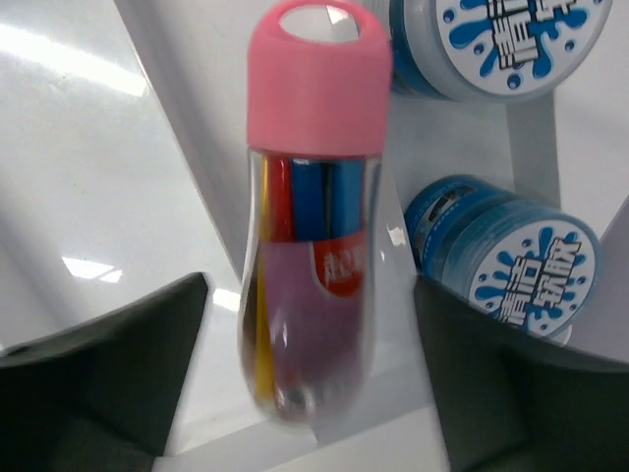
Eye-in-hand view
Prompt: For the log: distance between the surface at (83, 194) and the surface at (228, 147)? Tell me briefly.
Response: 7.1cm

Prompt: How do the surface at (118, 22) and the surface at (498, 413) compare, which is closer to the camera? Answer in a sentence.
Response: The surface at (498, 413) is nearer the lens.

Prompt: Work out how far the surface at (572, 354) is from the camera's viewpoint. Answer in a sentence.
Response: I'd estimate 7.4cm.

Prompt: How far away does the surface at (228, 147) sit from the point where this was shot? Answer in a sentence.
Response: It's 18.2cm away.

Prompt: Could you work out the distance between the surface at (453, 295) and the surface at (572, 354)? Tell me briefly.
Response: Straight line: 4.4cm.

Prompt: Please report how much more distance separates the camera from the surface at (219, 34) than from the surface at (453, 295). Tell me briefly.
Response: 4.9cm.

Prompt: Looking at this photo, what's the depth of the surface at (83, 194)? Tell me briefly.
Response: Approximately 17.8cm.

